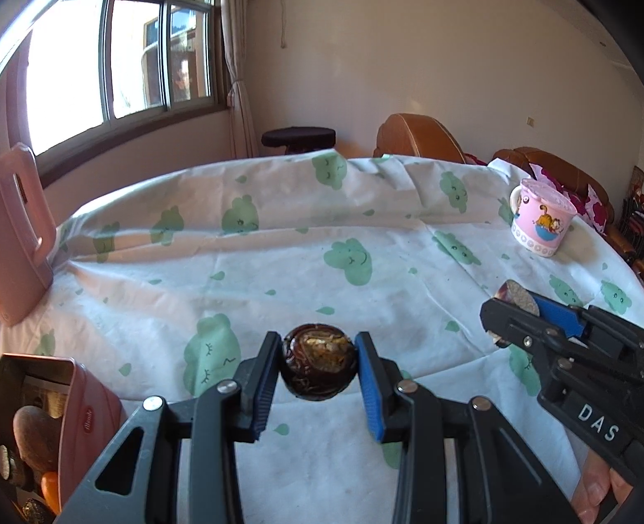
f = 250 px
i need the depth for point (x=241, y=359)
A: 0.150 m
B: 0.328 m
A
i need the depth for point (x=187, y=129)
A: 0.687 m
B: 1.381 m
B
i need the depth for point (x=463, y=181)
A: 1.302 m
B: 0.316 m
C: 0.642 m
B
